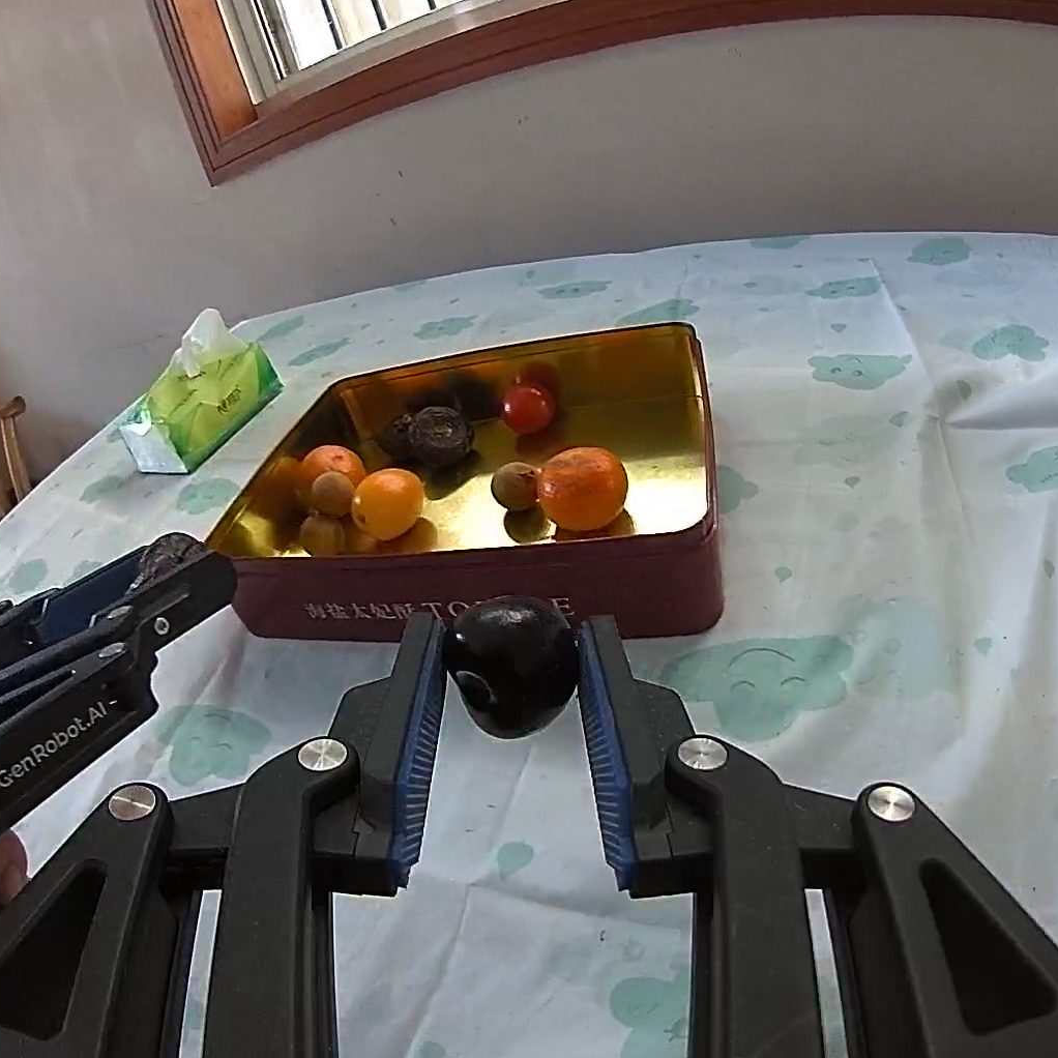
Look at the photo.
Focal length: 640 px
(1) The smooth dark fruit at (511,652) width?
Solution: 2.3 centimeters
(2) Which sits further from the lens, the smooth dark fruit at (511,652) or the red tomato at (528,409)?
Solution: The red tomato
